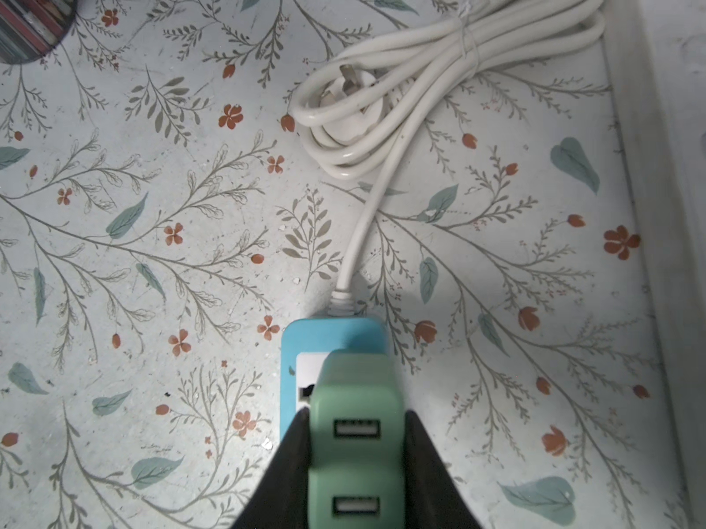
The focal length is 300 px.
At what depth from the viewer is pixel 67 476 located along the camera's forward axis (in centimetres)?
17.8

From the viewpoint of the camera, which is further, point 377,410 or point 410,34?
point 410,34

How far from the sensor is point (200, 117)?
196 mm

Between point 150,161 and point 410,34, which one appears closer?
point 410,34

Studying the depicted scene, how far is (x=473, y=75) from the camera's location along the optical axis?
17.3 cm

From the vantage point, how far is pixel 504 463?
0.147 metres

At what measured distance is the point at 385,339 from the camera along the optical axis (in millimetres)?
133

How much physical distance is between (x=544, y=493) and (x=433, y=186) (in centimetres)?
15.4

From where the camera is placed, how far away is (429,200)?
16.8 centimetres

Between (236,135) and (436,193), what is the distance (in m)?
0.130

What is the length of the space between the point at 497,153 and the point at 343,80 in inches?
3.71

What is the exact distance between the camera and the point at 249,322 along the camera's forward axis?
0.572 feet

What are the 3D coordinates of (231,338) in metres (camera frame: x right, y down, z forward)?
(-0.070, 0.040, 0.175)

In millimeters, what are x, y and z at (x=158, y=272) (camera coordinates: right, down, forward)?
(-120, 4, 186)

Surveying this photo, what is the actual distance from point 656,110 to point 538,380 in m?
0.131

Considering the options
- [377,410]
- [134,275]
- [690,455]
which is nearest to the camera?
[377,410]

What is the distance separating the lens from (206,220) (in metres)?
0.186

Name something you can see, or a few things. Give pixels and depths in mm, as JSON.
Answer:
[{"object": "plug", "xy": [356, 453], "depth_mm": 80}, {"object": "strip", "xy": [303, 338], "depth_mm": 135}]
